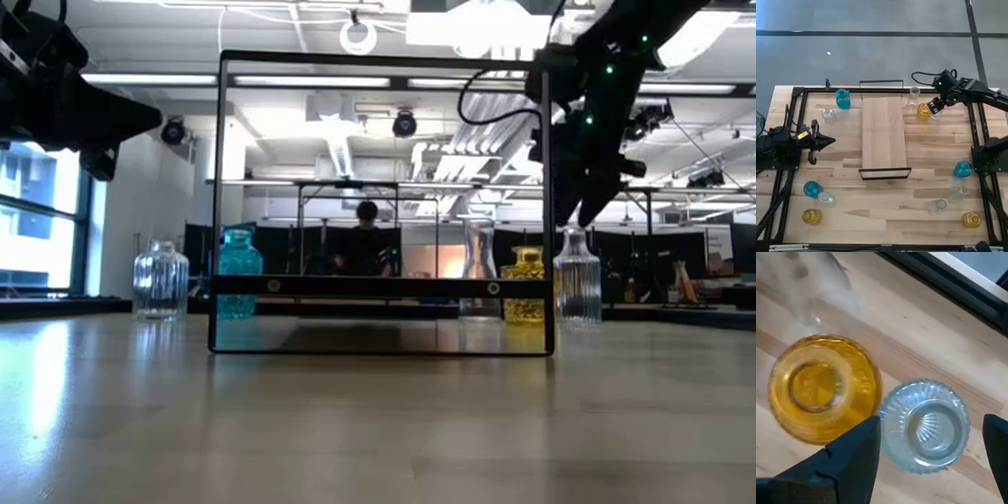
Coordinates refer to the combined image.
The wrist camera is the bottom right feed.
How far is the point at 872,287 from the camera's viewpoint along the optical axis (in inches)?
10.01

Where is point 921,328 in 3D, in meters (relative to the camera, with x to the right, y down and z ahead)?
(0.040, -0.050, 0.249)

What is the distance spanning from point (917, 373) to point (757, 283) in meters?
0.177

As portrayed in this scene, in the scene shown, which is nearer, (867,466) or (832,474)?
(832,474)

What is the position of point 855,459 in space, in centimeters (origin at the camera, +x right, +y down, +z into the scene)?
(-0.7, 2.3, 7.1)

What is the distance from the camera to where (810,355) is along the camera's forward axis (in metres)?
0.157

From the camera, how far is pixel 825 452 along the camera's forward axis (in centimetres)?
7.2

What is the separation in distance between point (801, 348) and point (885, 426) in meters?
0.072

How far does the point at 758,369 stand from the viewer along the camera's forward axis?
247 millimetres

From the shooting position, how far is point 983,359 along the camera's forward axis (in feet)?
0.803

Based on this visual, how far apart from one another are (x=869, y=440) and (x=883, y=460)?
6.38 inches

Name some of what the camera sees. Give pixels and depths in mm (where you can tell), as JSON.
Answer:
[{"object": "ribbed clear vase", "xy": [926, 425]}, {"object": "amber vase", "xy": [824, 389], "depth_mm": 152}]

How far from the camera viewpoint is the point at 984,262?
1.154 m

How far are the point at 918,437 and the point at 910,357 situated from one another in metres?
0.122

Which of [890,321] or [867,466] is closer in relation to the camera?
[867,466]

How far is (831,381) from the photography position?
5.97 inches

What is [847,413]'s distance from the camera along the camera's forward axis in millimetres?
151

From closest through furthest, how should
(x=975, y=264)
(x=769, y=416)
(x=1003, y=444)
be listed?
(x=1003, y=444) < (x=769, y=416) < (x=975, y=264)
